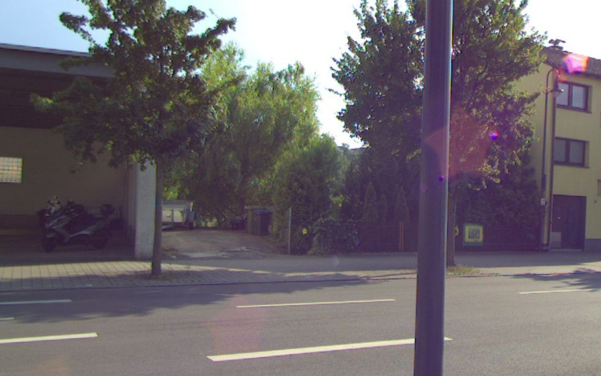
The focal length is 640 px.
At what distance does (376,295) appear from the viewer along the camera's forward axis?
11477 millimetres

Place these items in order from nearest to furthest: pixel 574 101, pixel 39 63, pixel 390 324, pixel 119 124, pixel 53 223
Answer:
pixel 390 324
pixel 119 124
pixel 39 63
pixel 53 223
pixel 574 101

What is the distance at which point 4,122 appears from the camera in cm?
3459

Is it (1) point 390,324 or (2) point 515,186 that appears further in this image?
(2) point 515,186

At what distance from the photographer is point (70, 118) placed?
48.3ft

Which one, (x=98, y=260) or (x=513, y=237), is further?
(x=513, y=237)

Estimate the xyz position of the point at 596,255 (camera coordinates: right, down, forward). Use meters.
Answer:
(10.70, 2.32, 21.83)

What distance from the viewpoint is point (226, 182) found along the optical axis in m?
29.8

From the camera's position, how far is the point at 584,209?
2539cm

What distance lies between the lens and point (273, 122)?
94.7 ft

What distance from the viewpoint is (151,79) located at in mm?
15084

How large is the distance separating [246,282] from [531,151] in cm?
1602

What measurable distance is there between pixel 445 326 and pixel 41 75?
16.8 m

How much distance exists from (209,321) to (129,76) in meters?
7.66

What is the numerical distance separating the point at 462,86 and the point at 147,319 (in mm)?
11110

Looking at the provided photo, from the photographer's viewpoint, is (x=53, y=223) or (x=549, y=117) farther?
(x=549, y=117)

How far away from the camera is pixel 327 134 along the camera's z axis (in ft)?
86.5

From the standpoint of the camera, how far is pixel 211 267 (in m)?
15.5

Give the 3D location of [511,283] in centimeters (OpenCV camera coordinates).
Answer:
(465, 201, 1350)

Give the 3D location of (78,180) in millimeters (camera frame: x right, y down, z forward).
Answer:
(-11562, -309, 35588)

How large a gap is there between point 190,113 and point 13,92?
11.7 metres

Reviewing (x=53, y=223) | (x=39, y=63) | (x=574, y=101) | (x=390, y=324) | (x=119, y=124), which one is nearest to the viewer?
(x=390, y=324)

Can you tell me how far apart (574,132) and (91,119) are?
19.1 m
